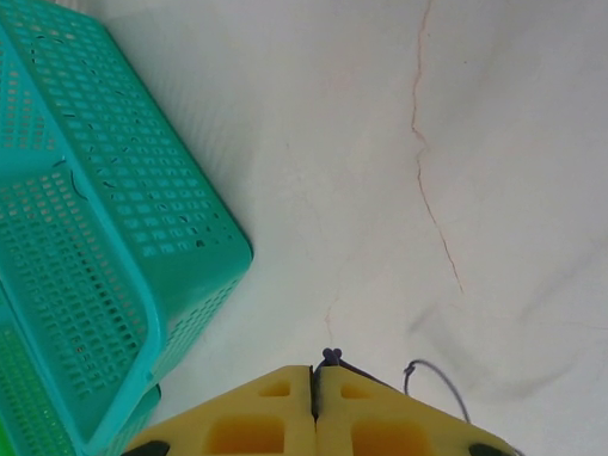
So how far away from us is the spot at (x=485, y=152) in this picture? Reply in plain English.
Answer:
The spot at (x=485, y=152) is at a depth of 21.3 centimeters.
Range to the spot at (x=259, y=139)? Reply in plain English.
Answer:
In this image, the depth of the spot at (x=259, y=139) is roughly 31.6 centimeters.
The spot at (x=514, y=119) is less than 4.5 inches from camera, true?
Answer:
No
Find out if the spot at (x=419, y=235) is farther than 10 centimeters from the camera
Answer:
Yes
